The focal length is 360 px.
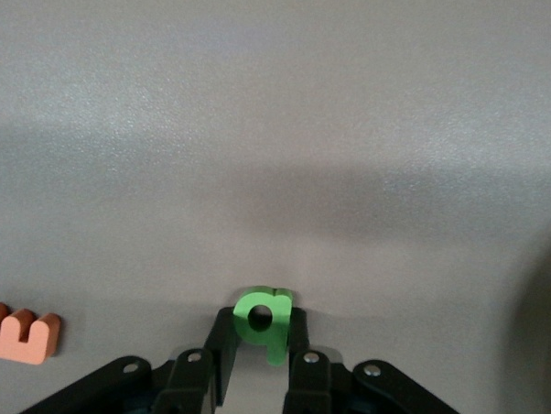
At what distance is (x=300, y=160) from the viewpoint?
14.9 cm

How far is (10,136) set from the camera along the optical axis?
0.148m

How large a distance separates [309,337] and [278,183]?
0.231 ft

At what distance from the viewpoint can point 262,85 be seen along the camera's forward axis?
14.5 cm

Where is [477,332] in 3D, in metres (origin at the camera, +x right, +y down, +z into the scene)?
(0.092, 0.057, 0.158)

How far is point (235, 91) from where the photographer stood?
0.476 ft

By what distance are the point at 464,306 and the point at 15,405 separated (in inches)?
8.24

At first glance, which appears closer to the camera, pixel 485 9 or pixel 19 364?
pixel 485 9

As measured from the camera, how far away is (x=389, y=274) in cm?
15.5

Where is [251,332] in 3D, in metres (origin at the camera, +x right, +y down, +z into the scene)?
(-0.010, 0.053, 0.151)

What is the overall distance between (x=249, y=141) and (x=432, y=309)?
0.359ft

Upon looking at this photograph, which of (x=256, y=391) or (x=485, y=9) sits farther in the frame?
(x=256, y=391)

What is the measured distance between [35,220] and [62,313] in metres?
0.043

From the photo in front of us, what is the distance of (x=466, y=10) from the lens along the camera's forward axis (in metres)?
0.140

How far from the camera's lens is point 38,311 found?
0.520 feet

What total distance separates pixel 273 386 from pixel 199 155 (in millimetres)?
110

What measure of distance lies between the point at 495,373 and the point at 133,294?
0.555 feet

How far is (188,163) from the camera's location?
149 mm

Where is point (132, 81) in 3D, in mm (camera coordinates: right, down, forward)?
(-58, -51, 145)

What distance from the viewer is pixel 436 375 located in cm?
16.1
